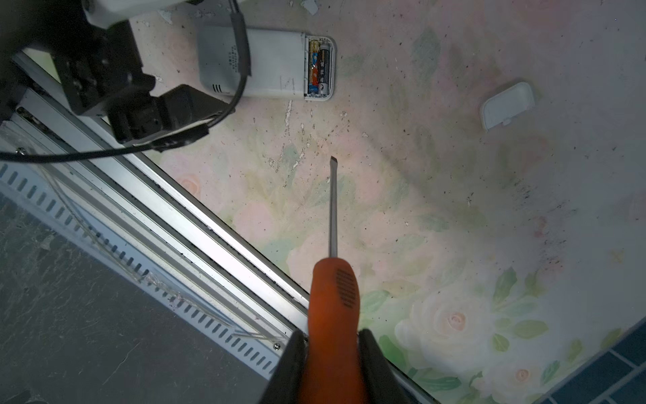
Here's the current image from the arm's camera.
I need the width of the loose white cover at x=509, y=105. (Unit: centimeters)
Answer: roughly 3.2 cm
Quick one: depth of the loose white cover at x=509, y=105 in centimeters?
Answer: roughly 25.4 cm
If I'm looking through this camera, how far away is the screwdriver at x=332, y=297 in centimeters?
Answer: roughly 8.9 cm
